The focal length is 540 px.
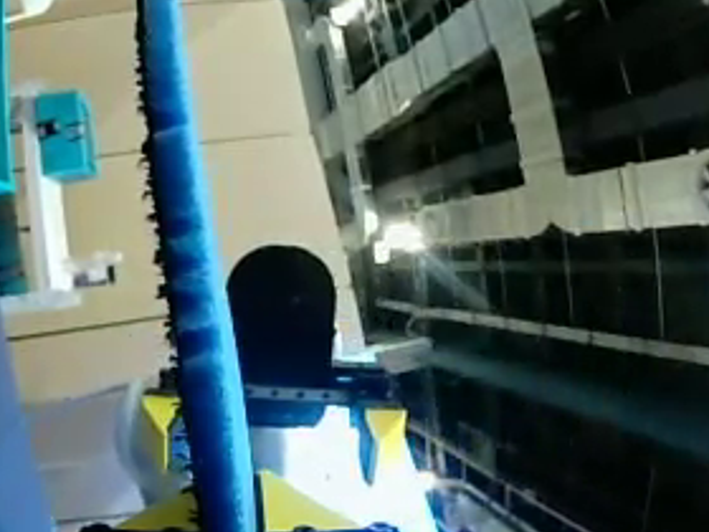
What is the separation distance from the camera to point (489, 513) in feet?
19.853

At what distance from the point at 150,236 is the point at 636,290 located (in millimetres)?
3995

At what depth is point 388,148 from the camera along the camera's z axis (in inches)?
267.67

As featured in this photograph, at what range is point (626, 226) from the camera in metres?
4.235

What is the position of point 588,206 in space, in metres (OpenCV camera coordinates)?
(2.146, -0.525, 4.521)

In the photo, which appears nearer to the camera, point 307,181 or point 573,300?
point 307,181

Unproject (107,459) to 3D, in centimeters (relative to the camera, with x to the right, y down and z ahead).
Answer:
(-98.9, 81.2, 193.6)

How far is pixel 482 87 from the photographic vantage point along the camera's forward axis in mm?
5301

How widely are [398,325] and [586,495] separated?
11.572 feet

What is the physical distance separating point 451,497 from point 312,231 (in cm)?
550.9

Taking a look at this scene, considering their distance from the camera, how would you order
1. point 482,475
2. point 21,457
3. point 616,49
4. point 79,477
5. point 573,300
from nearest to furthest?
1. point 21,457
2. point 79,477
3. point 616,49
4. point 573,300
5. point 482,475

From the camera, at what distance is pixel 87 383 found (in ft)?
6.491

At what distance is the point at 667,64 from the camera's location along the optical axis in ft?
11.632

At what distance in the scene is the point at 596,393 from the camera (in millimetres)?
4690

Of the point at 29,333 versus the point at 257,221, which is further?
the point at 257,221

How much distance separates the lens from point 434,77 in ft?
18.783

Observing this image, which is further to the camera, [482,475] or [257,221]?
[482,475]

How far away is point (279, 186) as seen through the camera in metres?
2.473

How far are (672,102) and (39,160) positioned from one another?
428.2 centimetres

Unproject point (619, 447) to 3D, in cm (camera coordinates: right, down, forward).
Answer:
(254.1, 163.2, 437.7)

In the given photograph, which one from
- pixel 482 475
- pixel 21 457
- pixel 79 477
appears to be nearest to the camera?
pixel 21 457

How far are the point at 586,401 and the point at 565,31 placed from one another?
338.8 cm

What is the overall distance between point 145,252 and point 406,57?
15.799 ft
